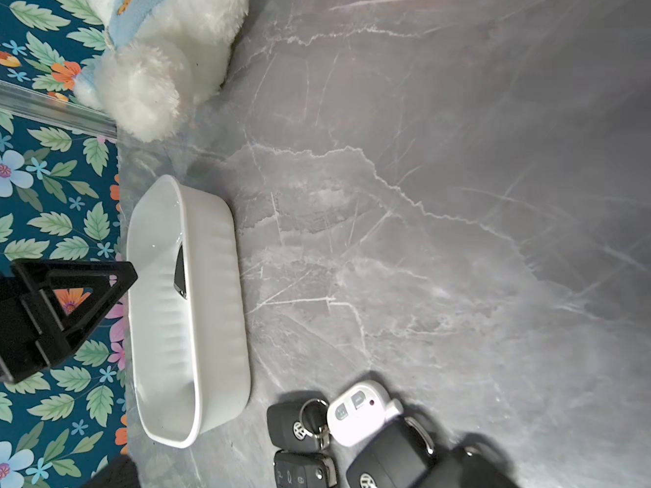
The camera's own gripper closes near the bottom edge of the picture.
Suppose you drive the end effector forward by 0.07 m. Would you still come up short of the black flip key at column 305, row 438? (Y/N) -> Y
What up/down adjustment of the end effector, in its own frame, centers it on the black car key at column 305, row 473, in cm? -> down 14
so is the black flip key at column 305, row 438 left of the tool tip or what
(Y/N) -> N
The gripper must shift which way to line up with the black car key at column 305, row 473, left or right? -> right
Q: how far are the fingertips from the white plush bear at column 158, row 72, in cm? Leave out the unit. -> 27
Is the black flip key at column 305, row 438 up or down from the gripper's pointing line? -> down
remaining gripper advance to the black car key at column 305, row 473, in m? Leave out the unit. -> 0.10
